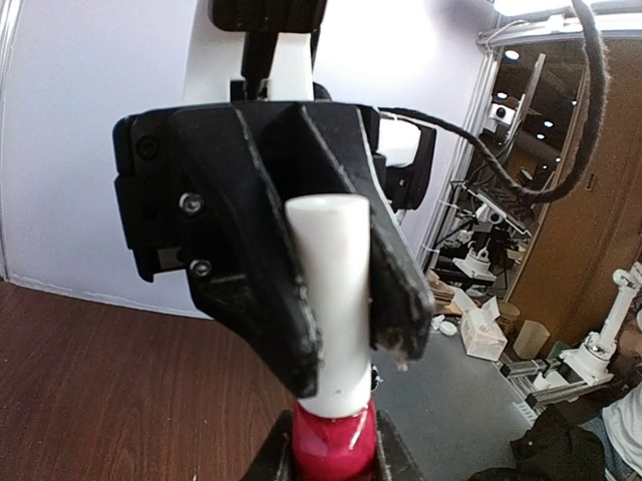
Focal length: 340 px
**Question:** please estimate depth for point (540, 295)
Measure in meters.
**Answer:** 2.461 m.

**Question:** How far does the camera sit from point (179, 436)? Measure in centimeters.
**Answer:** 39.4 cm.

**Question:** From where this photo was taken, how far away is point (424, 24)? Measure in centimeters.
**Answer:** 56.6 cm.

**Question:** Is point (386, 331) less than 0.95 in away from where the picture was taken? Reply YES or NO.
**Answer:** NO.

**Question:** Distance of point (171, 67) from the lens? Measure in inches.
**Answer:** 20.0 in.

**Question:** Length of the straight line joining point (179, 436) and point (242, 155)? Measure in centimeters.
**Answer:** 47.0 cm.

